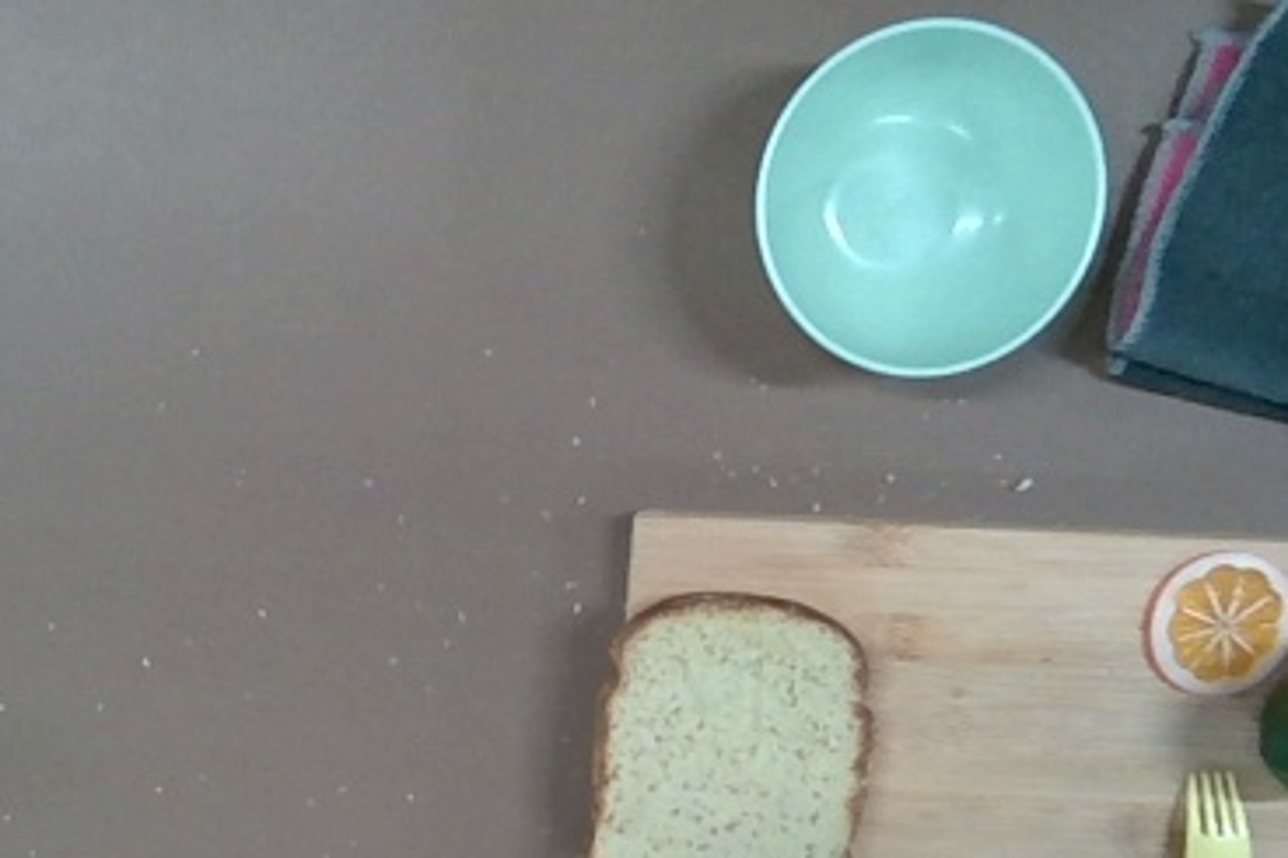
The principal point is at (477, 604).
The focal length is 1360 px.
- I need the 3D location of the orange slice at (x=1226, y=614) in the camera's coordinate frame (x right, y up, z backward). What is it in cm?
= (29.3, -0.4, -52.6)
